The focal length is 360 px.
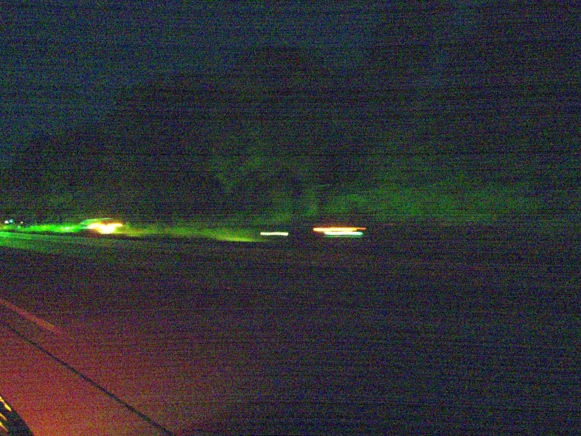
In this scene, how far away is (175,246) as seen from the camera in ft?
34.6

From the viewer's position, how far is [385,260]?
6532 mm

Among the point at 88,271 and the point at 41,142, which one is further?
the point at 41,142

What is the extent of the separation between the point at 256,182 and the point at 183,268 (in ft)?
81.4

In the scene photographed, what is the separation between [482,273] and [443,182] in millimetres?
24041

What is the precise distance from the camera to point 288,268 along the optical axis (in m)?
8.47

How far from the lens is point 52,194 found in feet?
183

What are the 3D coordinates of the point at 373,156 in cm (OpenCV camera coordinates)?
(577, -418, 2531)

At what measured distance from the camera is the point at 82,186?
2025 inches

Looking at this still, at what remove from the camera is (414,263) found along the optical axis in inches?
248

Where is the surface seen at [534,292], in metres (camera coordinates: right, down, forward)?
(4.08, 1.21, 6.21)

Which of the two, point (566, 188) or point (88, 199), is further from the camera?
point (88, 199)

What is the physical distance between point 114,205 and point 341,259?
2106 inches

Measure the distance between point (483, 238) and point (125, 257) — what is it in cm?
1104

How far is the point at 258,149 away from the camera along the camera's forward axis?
86.9 ft

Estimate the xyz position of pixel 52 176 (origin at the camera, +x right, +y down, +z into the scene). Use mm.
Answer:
(-41828, -7096, 62376)

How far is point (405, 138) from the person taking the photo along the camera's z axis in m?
25.1

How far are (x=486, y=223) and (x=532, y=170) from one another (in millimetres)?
5214

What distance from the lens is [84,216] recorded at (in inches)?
2246

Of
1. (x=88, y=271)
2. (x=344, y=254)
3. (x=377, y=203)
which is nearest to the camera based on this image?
(x=344, y=254)

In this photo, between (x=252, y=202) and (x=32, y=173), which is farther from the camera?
(x=32, y=173)

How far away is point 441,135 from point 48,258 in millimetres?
23438

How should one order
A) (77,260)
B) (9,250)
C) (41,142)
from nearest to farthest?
(77,260)
(9,250)
(41,142)
